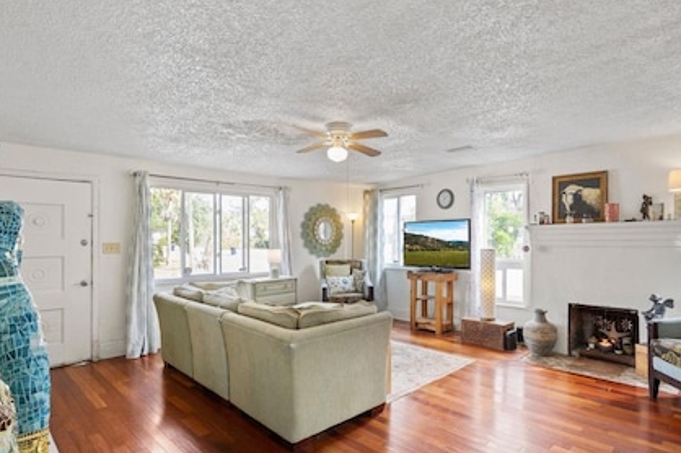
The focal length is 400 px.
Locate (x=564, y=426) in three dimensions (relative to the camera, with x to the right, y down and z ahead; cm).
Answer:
(158, 140, 264)

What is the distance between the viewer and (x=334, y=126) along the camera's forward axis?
131 inches

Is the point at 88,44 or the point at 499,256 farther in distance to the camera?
the point at 499,256

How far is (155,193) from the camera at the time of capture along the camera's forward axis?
17.2 feet

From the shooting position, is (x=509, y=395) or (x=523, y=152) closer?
(x=509, y=395)

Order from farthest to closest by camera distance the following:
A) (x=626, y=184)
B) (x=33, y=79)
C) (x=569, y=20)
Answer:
(x=626, y=184) > (x=33, y=79) > (x=569, y=20)

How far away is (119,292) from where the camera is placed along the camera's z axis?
4.90 metres

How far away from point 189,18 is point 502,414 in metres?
3.16

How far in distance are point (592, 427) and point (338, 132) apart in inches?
113

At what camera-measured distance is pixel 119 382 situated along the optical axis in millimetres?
3901

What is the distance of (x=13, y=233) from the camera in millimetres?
1448

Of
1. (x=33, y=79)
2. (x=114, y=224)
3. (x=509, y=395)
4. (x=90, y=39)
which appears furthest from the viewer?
(x=114, y=224)

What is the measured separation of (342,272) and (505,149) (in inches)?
127

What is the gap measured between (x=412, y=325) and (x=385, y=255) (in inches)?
58.0

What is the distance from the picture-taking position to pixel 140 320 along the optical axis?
483 cm

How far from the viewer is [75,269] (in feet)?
15.2

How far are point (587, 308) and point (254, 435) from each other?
12.5 feet

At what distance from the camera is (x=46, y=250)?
4.47m

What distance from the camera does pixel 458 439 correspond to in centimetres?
254

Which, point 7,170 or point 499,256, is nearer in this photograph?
point 7,170

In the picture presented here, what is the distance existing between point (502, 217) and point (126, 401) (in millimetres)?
4620

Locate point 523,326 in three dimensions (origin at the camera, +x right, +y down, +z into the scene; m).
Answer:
(2.19, 1.19, 4.53)

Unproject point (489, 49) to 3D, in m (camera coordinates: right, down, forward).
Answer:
(0.80, -0.93, 2.07)
